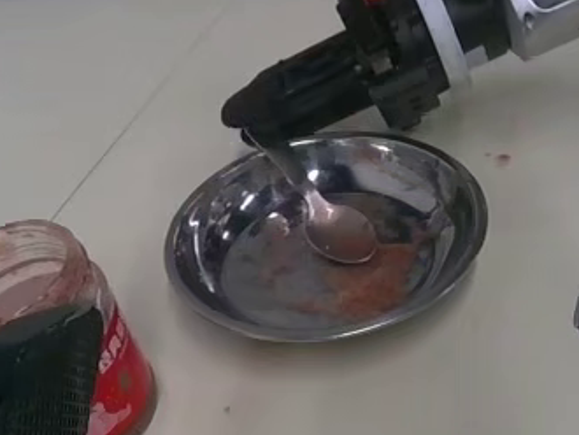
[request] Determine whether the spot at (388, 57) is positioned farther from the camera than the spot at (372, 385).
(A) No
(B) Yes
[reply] (B) Yes
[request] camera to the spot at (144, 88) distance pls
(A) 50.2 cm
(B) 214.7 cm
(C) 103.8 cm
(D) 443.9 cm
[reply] (A) 50.2 cm
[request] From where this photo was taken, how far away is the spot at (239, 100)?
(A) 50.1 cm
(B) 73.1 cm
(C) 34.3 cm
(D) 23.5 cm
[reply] (C) 34.3 cm
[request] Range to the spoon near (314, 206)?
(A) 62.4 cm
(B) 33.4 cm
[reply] (B) 33.4 cm
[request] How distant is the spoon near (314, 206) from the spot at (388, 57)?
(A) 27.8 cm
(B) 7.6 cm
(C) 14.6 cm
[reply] (B) 7.6 cm
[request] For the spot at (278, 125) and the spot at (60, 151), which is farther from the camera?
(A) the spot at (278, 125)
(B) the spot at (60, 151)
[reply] (B) the spot at (60, 151)
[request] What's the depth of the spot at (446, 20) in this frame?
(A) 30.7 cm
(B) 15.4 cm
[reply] (A) 30.7 cm
